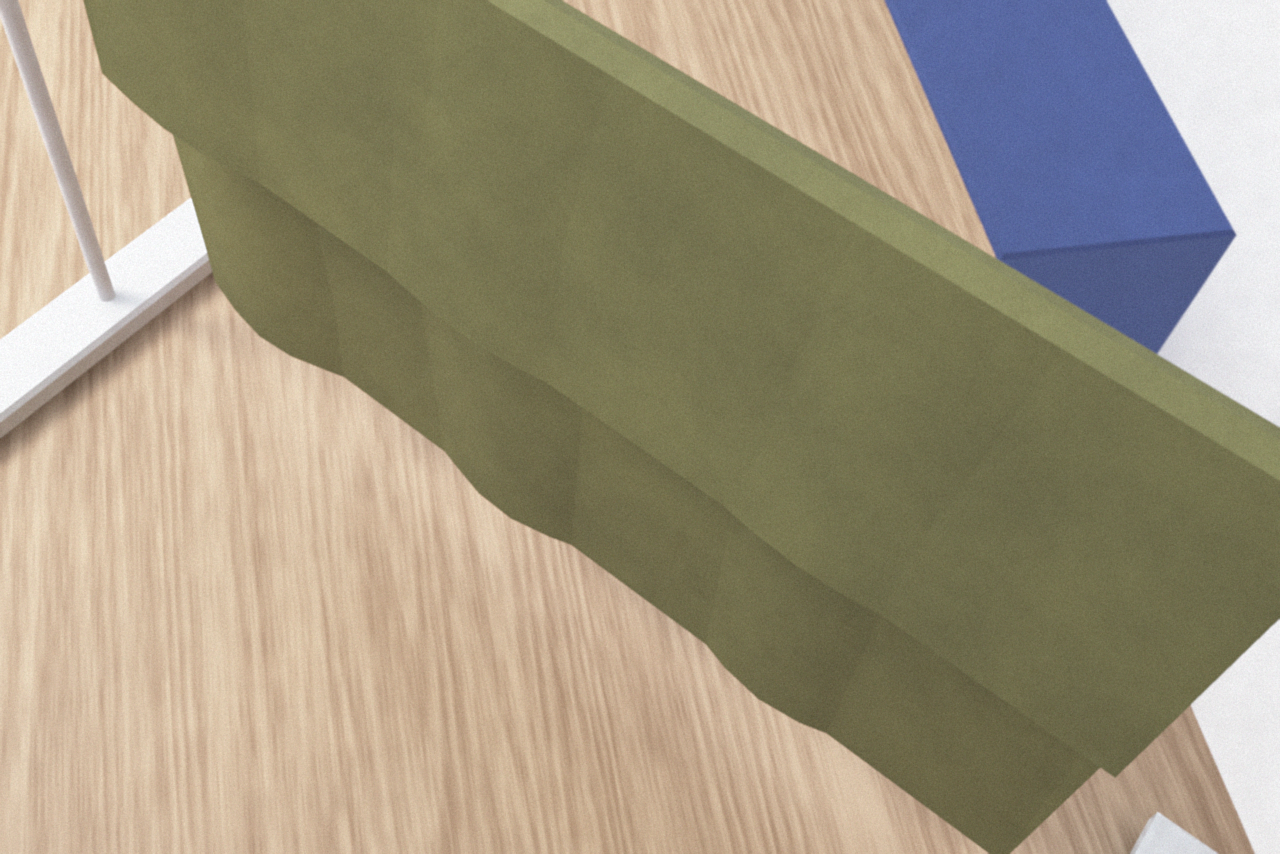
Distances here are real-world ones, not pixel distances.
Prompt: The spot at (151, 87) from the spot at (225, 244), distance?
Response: Going straight from the spot at (151, 87) to the spot at (225, 244) covers 9 cm.

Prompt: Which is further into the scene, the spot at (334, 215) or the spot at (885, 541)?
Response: When the spot at (334, 215) and the spot at (885, 541) are compared by camera distance, the farther is the spot at (334, 215).

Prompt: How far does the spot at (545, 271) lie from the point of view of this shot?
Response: From the viewpoint of this photo, the spot at (545, 271) is 35 cm away.

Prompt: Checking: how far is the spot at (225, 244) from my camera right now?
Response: The distance from the camera to the spot at (225, 244) is 49 cm.

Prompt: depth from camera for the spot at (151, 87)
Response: The picture puts the spot at (151, 87) at a depth of 41 cm.

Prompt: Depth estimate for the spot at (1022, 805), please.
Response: The spot at (1022, 805) is at a depth of 41 cm.

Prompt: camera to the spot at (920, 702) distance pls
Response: In this image, the depth of the spot at (920, 702) is roughly 41 cm.

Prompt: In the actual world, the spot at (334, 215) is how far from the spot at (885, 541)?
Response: Straight-line distance, the spot at (334, 215) to the spot at (885, 541): 18 cm.

